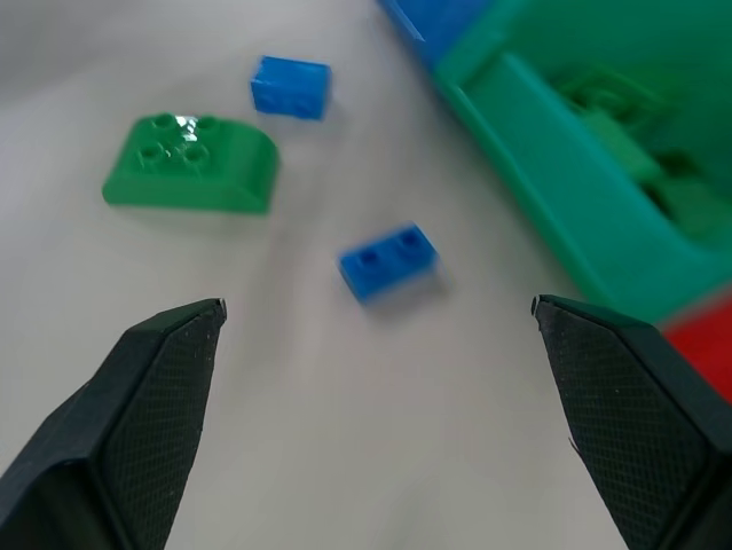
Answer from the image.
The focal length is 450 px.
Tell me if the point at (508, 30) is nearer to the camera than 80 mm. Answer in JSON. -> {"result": false}
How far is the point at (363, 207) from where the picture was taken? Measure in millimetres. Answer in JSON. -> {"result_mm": 176}
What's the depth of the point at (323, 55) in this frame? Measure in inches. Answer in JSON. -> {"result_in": 8.8}
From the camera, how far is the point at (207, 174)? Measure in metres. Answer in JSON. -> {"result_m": 0.161}
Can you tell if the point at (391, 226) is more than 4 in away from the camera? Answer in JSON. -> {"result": true}
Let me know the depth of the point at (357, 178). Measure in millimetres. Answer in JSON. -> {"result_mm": 183}
